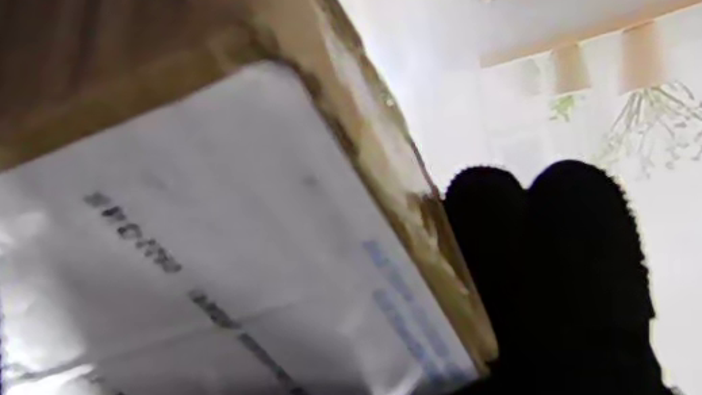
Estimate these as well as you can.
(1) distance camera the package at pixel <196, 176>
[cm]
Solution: Maybe 7.9 centimetres.
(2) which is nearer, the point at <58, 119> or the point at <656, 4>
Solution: The point at <58, 119> is nearer.
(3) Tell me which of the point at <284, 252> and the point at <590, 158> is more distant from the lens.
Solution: Farther: the point at <590, 158>
